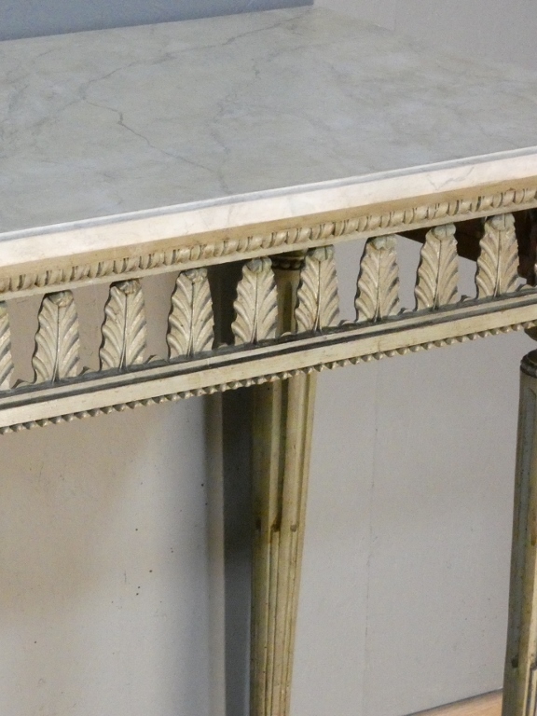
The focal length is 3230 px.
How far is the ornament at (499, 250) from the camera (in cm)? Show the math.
Edge pixels: (497, 215), (497, 294)
True size ≈ 7.1 cm
Size in the image = 294 - 215 = 79 px
Depth = focal length * true size / size in the image = 3230 * 7.1 / 79 = 290.3 cm
